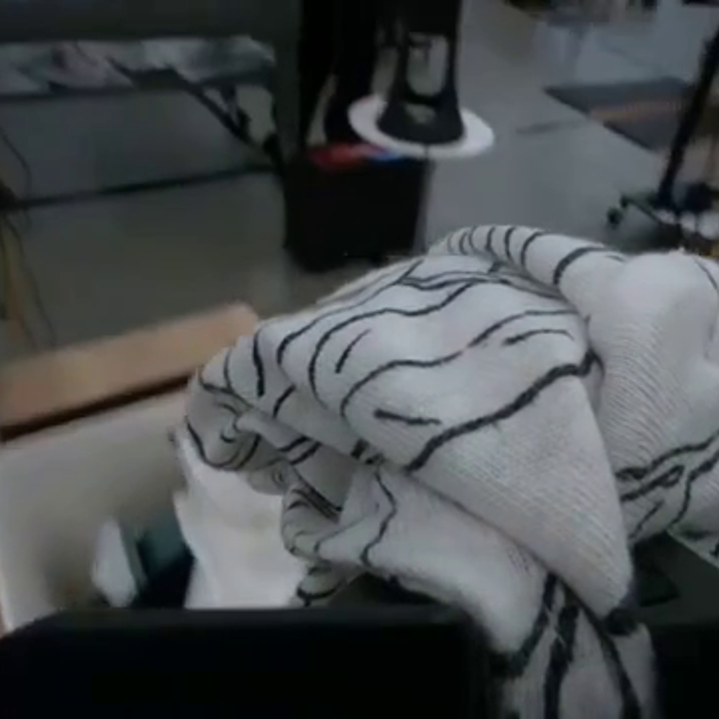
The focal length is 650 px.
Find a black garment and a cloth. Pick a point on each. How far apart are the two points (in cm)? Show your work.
Black garment: at (326, 62), depth ≈ 243.3 cm
Cloth: at (544, 400), depth ≈ 7.7 cm
Difference across the image ≈ 123.8 cm
Depth difference = 243.3 - 7.7 = 235.6 cm
Total distance = sqrt(difference across the image^2 + depth difference^2) = sqrt(123.8^2 + 235.6^2) = 266.1 cm
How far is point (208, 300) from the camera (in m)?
2.077
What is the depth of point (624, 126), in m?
3.746
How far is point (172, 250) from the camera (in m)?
2.260
